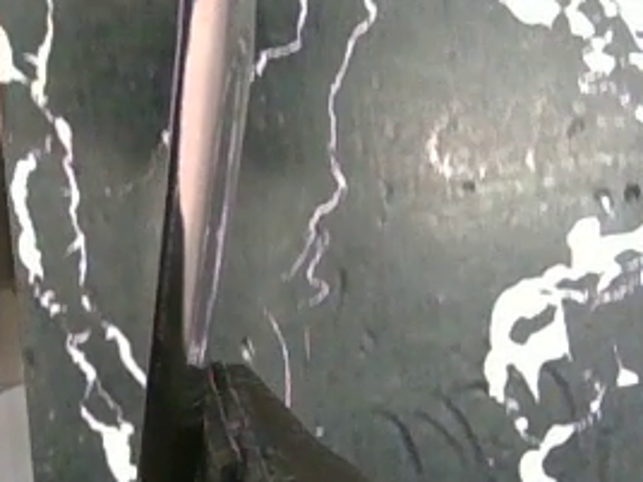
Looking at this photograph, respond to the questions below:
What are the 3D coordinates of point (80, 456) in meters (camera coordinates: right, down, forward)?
(-0.056, 0.050, 0.233)

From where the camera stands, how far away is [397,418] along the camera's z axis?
0.752ft

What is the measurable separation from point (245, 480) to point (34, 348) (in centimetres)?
13.5

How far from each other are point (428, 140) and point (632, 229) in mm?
43

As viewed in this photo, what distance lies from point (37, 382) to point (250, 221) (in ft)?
0.202

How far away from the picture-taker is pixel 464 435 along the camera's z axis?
231 millimetres

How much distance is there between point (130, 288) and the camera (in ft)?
0.710

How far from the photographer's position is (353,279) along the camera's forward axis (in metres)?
0.216

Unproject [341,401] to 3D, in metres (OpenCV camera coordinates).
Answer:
(0.003, 0.035, 0.228)

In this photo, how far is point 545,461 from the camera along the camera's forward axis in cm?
23.4

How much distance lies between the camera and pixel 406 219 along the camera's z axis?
0.211 m

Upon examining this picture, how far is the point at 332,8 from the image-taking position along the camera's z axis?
19.5 centimetres

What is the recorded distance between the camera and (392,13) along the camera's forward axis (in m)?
0.195

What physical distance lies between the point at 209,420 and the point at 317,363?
96 mm

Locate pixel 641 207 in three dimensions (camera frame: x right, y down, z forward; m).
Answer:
(0.059, -0.006, 0.211)

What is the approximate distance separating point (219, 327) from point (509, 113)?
0.235 feet

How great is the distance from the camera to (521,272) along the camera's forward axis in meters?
0.216

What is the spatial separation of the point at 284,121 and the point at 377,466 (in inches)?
3.21
